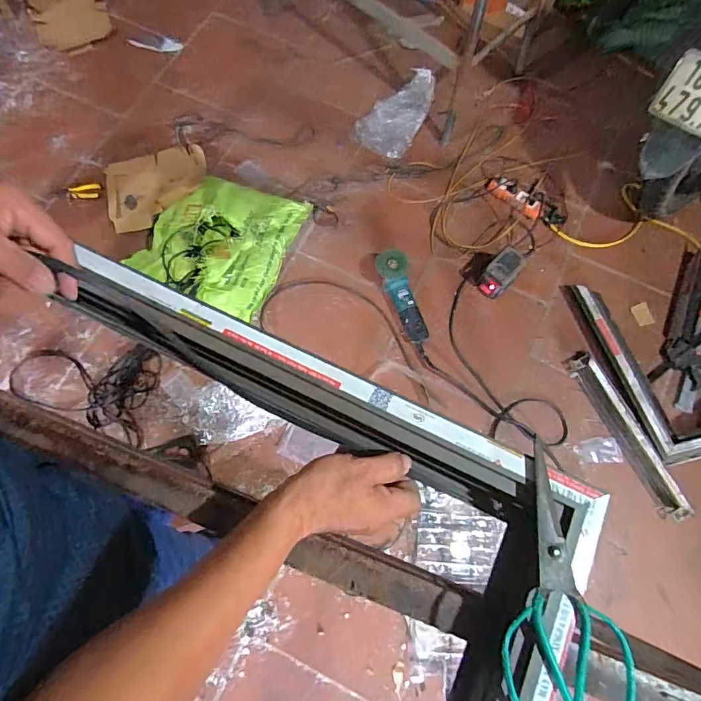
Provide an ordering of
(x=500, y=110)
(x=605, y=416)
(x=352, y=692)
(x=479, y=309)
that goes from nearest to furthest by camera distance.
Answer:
(x=352, y=692)
(x=605, y=416)
(x=479, y=309)
(x=500, y=110)

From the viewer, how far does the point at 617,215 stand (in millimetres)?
1545

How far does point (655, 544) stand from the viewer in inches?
46.48

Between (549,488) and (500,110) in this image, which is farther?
(500,110)

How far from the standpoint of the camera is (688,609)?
1.107 meters

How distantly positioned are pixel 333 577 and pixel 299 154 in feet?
4.809

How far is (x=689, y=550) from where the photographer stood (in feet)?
3.868

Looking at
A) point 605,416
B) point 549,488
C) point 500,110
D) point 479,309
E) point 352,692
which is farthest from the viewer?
point 500,110

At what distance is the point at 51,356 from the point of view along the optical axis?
4.270 feet

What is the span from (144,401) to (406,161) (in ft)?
3.776

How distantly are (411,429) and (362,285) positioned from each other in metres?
1.035

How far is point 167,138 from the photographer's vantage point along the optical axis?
1555 mm

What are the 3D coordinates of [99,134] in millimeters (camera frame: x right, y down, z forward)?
(-865, -744, 1555)

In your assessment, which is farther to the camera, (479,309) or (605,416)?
(479,309)

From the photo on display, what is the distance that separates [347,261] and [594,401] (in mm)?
843

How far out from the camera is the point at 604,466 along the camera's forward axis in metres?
1.259

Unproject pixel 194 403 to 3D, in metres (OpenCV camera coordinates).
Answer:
(-0.440, 0.150, 1.274)

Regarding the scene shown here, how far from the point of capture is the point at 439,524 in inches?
47.31

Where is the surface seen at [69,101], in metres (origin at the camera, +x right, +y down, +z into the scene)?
(-0.985, -0.872, 1.584)

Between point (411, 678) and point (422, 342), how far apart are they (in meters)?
0.856

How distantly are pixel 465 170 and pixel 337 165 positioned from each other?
441mm

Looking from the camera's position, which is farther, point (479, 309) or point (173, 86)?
point (173, 86)

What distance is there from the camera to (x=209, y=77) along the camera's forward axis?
67.07 inches
